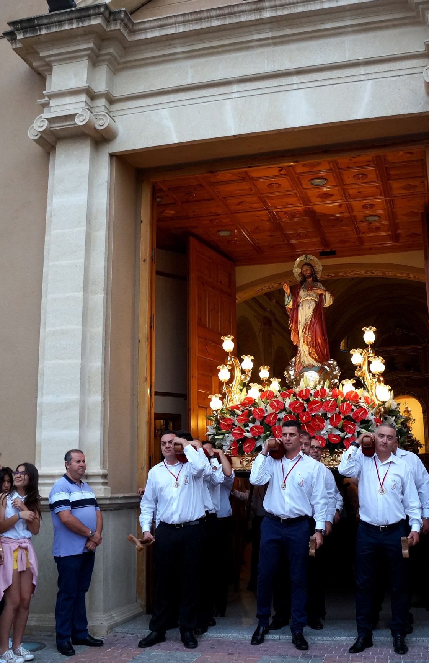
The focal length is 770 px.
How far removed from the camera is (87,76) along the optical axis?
8380 mm

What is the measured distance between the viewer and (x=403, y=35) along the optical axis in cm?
786

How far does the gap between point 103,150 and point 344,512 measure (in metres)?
5.30

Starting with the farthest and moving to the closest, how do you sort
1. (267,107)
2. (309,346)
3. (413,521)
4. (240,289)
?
(240,289) > (309,346) > (267,107) > (413,521)

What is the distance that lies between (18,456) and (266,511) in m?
2.87

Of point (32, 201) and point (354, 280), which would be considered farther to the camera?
point (354, 280)

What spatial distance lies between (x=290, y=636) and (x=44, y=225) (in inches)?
195

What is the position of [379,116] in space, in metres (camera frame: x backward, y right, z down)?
(-7.80, 1.68, -2.18)

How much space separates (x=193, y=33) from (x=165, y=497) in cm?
489

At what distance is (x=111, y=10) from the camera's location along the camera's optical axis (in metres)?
8.18

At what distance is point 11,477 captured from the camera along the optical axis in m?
6.39

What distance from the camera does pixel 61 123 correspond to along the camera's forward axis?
8.34 m

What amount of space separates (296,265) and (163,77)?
3.62 m

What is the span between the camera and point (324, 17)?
26.1ft

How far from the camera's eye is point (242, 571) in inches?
479

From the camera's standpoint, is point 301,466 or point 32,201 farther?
point 32,201

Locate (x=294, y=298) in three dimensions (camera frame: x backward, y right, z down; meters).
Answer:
(-11.06, 1.14, -0.48)

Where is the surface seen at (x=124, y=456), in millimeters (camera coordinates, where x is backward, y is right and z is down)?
(-8332, -966, 1335)

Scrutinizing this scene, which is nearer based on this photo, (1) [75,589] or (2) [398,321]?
(1) [75,589]

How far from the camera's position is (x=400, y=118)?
7.82 metres

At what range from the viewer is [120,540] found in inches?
307

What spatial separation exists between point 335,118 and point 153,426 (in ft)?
12.9

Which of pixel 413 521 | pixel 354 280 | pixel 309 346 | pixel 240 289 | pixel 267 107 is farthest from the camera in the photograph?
pixel 354 280
